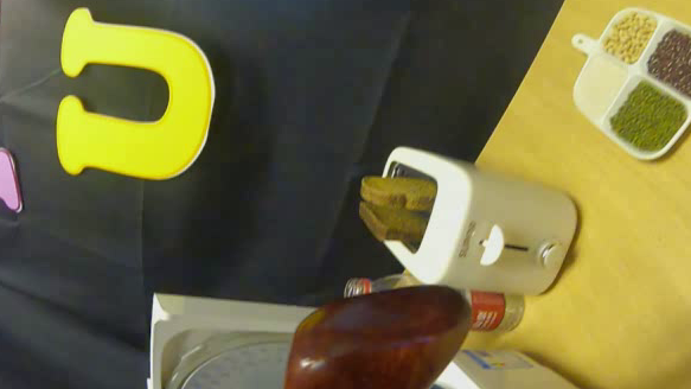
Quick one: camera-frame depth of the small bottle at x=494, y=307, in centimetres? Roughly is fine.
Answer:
Close to 39 cm.
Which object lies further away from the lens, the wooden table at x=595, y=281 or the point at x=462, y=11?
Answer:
The point at x=462, y=11 is further.
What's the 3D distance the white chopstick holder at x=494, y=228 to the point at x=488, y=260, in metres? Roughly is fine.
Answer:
About 0.03 m, straight-line.
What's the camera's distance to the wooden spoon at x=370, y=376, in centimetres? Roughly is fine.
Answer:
It's about 6 cm away.
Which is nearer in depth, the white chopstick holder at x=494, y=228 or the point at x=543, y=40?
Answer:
Looks like the white chopstick holder at x=494, y=228.
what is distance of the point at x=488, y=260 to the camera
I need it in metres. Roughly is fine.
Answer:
Estimated at 0.32 m.
